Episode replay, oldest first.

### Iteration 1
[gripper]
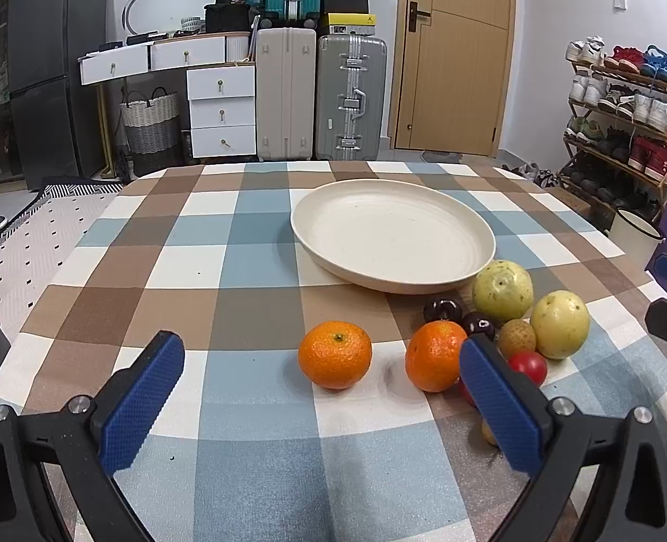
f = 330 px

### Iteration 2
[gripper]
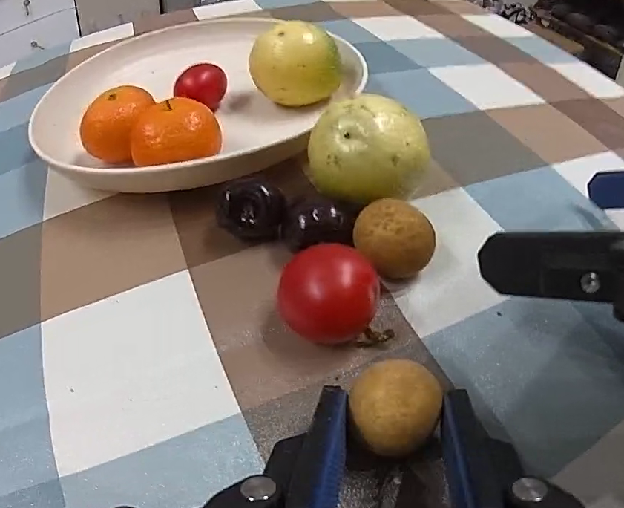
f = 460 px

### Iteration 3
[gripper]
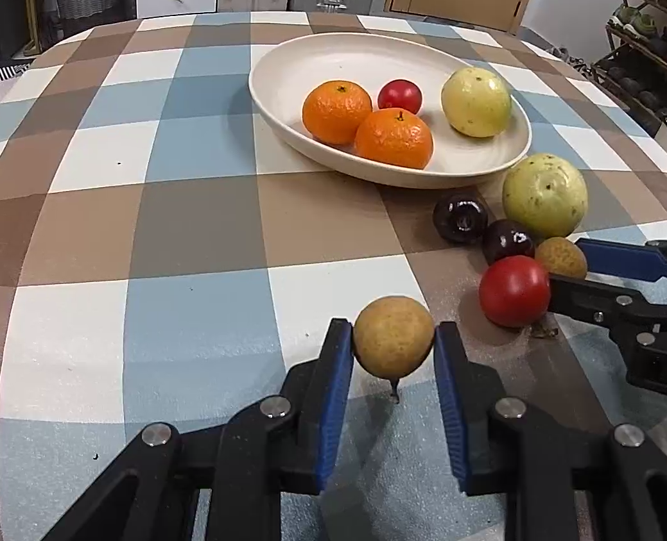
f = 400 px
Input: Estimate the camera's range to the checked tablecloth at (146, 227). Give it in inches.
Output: 7 inches
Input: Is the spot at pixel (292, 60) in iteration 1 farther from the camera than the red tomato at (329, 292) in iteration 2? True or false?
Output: true
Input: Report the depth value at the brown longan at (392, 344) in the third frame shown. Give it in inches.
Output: 4 inches
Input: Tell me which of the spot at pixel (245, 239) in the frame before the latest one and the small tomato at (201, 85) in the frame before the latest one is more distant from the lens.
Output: the small tomato at (201, 85) in the frame before the latest one
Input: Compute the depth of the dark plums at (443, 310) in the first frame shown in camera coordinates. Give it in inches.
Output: 9 inches
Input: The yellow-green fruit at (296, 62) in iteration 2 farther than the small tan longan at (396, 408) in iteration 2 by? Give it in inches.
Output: 5 inches
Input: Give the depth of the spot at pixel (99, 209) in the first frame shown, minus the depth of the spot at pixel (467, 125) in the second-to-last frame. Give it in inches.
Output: 41 inches
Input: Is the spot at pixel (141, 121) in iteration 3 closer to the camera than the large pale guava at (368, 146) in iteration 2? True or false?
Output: false
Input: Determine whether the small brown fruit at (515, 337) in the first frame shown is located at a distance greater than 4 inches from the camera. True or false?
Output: true
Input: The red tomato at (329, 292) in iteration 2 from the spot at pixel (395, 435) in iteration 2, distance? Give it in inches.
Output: 2 inches
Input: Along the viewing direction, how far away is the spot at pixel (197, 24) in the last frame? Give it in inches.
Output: 14 inches
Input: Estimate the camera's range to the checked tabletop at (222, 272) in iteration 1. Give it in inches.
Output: 11 inches
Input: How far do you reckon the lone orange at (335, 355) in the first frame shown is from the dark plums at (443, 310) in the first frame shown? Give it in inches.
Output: 4 inches
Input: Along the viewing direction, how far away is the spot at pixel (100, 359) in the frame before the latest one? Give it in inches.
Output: 6 inches
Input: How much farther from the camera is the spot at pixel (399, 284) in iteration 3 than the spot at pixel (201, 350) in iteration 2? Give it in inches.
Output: 1 inch
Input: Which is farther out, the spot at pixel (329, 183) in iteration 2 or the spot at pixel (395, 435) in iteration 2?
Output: the spot at pixel (329, 183) in iteration 2
